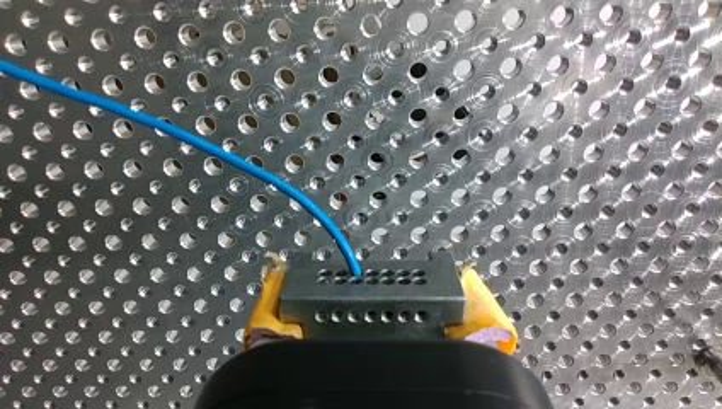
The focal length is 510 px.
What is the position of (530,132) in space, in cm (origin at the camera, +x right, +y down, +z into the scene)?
(7.8, -4.0, 24.0)

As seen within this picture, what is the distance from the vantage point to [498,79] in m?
0.228

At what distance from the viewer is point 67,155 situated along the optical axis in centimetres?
25.4

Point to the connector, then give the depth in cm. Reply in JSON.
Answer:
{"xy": [372, 300], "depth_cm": 11.9}

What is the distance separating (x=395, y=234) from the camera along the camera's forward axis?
0.858ft

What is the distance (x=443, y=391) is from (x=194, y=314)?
235 mm

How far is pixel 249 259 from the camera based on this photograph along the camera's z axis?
0.898ft

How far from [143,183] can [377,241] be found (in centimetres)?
12.1

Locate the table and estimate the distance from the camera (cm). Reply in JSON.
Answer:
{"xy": [596, 128], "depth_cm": 23.6}

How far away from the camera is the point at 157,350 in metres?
0.303

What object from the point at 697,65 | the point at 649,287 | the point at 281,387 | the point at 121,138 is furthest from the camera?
the point at 649,287

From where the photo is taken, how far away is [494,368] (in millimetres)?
84

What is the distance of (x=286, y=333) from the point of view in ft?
0.405

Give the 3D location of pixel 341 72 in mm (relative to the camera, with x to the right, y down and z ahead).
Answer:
(-10, -66, 230)

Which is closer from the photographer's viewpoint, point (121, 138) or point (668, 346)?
point (121, 138)

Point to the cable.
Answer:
(215, 149)

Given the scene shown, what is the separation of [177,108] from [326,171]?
7.5 centimetres

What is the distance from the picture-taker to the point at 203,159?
0.821 feet

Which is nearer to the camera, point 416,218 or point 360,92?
point 360,92

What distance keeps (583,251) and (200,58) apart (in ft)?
0.679
